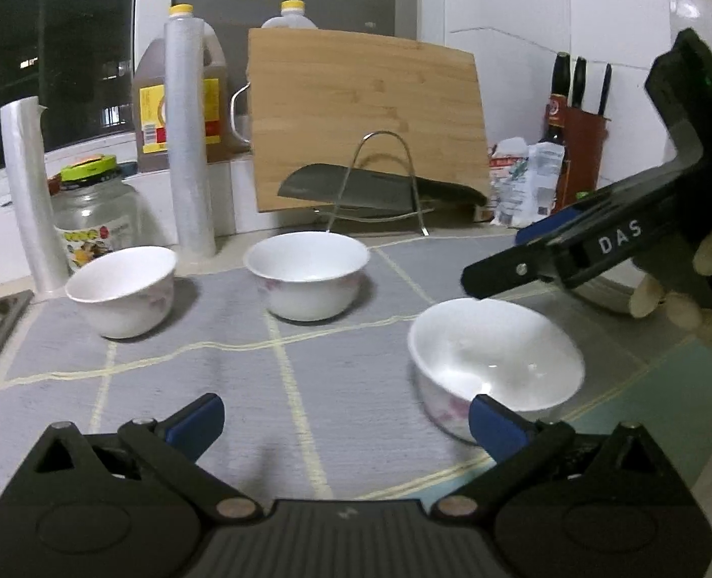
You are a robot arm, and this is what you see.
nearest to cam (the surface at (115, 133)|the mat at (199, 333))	The mat at (199, 333).
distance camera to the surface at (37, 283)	355 mm.
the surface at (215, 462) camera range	189 mm.
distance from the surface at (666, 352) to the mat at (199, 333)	458 mm.
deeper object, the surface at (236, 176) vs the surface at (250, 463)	The surface at (236, 176).
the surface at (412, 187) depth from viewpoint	483 mm.
